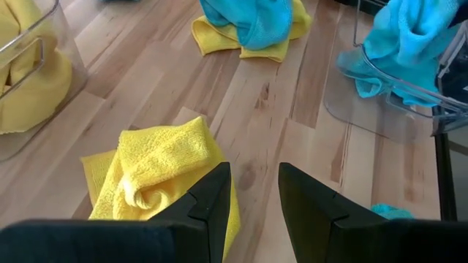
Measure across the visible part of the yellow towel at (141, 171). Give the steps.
Physical span ≈ 14.0 cm
Opposite edges: (92, 203), (208, 128)
Apparent span = √((208 - 92)² + (203 - 128)²) = 138 px
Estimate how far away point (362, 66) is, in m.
0.29
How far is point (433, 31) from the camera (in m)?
0.24
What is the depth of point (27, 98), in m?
0.24
